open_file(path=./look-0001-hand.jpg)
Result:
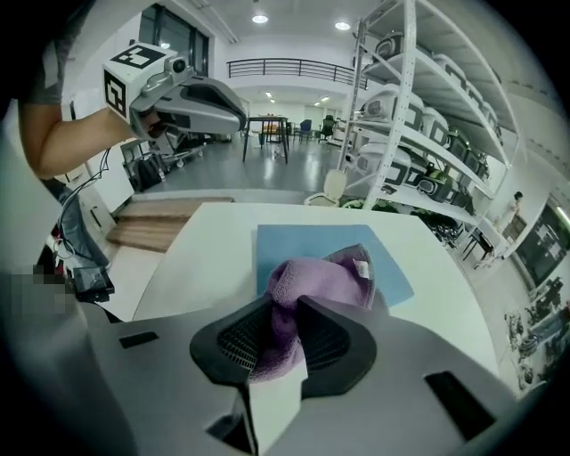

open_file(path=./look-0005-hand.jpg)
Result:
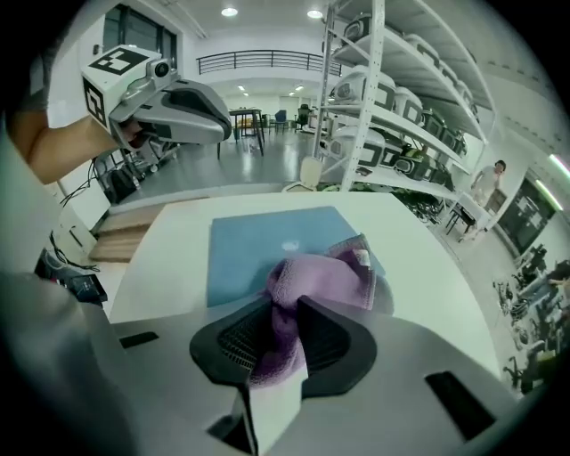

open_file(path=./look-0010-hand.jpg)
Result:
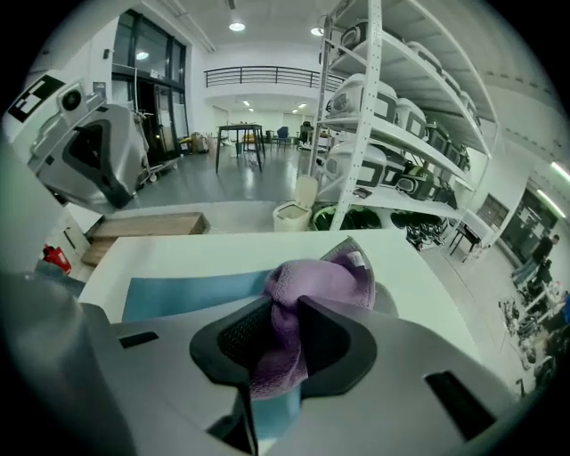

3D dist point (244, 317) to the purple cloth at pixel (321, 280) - 7.0 centimetres
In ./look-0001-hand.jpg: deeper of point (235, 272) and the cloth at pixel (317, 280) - point (235, 272)
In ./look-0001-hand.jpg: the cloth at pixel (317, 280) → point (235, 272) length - 11.3 centimetres
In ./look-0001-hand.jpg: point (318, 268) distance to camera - 11.7 centimetres
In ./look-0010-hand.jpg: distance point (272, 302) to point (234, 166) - 269.6 centimetres
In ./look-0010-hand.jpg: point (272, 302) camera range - 9.8 centimetres
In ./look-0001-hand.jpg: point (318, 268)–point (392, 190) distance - 88.1 centimetres
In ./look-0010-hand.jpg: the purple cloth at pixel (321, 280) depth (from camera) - 11.1 centimetres
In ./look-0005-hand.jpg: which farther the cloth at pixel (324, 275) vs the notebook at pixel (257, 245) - the notebook
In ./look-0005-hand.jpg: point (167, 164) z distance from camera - 197.2 centimetres
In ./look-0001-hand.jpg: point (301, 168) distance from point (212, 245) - 202.2 centimetres
